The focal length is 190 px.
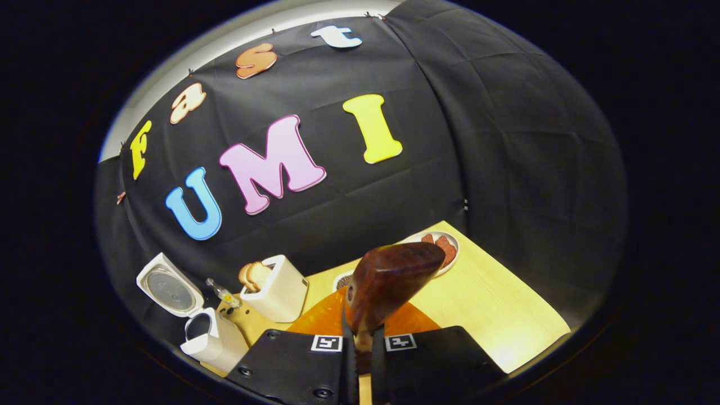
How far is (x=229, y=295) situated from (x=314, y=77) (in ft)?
3.490

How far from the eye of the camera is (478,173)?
0.682 m

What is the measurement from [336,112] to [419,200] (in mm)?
530

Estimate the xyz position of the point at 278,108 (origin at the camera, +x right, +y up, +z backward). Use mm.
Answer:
(-310, 422, -535)

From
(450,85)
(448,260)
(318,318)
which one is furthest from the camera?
(450,85)

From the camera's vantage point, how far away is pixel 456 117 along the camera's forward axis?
0.632m

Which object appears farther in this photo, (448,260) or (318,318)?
(448,260)

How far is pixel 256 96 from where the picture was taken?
495 mm

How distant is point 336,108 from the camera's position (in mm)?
583

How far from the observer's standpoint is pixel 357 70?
21.64 inches

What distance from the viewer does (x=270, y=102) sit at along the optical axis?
1.705ft

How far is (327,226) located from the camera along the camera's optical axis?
2.263 feet

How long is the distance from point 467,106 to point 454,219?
0.617m

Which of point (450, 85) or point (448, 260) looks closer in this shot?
point (448, 260)

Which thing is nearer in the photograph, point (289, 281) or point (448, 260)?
point (448, 260)

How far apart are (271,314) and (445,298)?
45.4 centimetres

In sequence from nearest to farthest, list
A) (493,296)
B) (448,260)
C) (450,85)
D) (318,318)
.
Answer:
(318,318) < (493,296) < (448,260) < (450,85)

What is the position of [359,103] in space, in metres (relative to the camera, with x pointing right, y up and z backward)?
(-0.004, 0.452, -0.595)

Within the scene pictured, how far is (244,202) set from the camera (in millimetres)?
600

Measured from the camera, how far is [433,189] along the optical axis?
2.451 ft

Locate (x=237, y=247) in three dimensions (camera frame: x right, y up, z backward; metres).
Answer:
(-0.533, -0.200, -0.631)

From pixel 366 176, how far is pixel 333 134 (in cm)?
22.0

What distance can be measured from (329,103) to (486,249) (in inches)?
42.92
